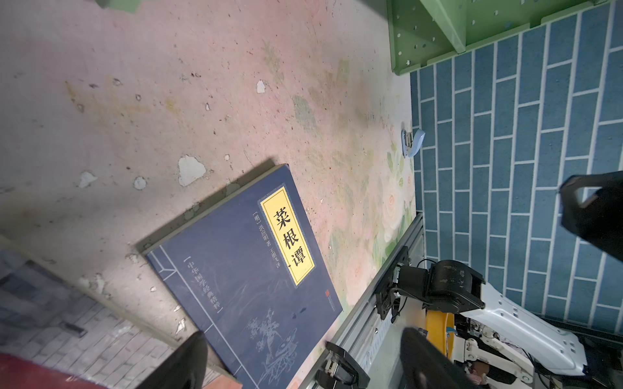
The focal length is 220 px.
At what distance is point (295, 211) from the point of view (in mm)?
223

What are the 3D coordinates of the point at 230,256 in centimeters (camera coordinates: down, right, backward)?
(3.3, -5.8, -17.4)

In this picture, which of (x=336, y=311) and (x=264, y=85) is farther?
(x=336, y=311)

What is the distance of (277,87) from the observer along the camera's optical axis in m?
0.216

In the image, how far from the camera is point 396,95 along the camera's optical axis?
493 millimetres

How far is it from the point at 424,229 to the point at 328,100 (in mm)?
618

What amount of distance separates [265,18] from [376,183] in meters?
0.305

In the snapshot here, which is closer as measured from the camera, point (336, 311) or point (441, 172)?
point (336, 311)

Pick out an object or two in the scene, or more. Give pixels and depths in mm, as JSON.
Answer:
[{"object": "dark blue book", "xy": [243, 269], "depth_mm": 183}]

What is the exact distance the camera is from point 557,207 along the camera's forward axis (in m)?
0.524

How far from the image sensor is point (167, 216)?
14.5 cm

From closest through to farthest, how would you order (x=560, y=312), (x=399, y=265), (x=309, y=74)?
(x=309, y=74)
(x=399, y=265)
(x=560, y=312)

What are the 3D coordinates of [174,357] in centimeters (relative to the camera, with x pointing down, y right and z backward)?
(4.7, -4.5, -7.6)

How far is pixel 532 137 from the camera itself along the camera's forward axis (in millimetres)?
515

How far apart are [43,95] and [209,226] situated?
10.0 centimetres

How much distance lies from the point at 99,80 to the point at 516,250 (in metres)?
0.859

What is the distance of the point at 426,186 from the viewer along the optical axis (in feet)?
2.271

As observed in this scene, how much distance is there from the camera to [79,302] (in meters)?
0.114
